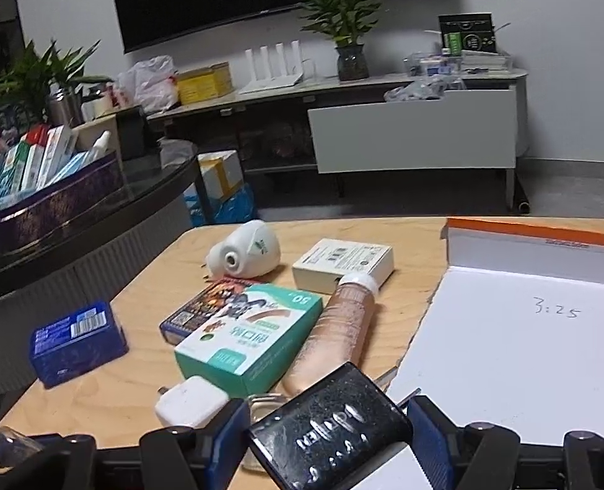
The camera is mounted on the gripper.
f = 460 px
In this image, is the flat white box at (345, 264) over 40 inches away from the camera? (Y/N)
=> N
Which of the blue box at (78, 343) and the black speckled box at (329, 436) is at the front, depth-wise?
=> The black speckled box, by the look of it.
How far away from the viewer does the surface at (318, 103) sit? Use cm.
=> It's roughly 147.7 centimetres from the lens.
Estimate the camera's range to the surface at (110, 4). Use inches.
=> I'd say 73.6 inches.
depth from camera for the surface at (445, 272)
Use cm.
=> 41.7 centimetres.
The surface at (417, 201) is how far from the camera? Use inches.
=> It's 62.7 inches away.
